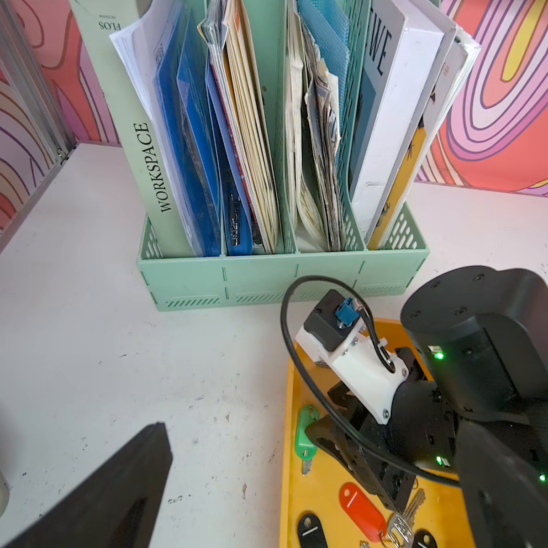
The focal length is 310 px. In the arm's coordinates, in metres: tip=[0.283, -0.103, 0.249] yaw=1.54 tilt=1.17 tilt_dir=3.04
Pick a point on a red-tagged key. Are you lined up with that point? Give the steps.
Red-tagged key: pixel (365, 514)
Spot straight below the gripper: (269, 508)
Offset right in the image ≈ 0.087 m
Offset up in the image ≈ -0.004 m
Image right, in the arm's axes = (cos(yaw), sin(yaw)) = (cos(1.54), sin(1.54)) = (0.031, 1.000)
Image up, in the arm's axes = (-sin(yaw), cos(yaw)) = (-1.000, 0.031)
Move = offset right * image right + offset up * image up = 0.087 * (0.031, 1.000) + (-0.004) * (-1.000, 0.031) = (0.007, 0.087) m
New position = tip + move = (0.283, -0.103) + (0.007, 0.087) = (0.290, -0.016) m
Length of the move = sqrt(0.007^2 + 0.087^2) = 0.087 m
Lined up (within 0.02 m)? 0.087 >= 0.02, so no
